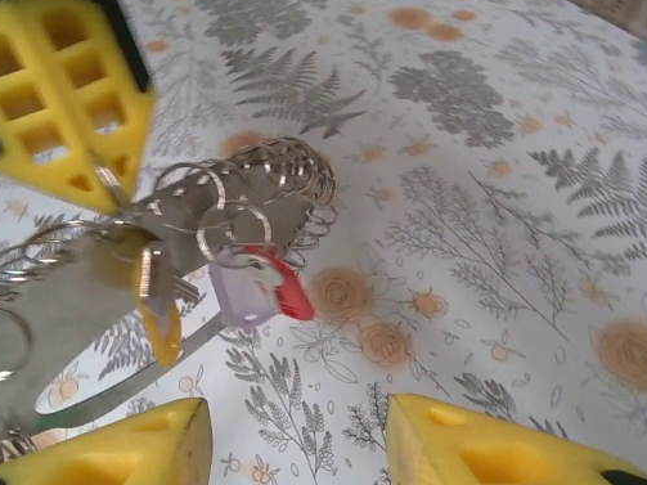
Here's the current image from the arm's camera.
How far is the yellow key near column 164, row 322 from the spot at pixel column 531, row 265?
25.1cm
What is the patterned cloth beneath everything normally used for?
It is normally used to cover and protect a table.
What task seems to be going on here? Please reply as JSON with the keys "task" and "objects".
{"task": "handling key-like items around a grey holder with metal rings", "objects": ["key-like items with coloured heads", "grey holder", "metal rings"]}
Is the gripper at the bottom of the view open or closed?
It is open.
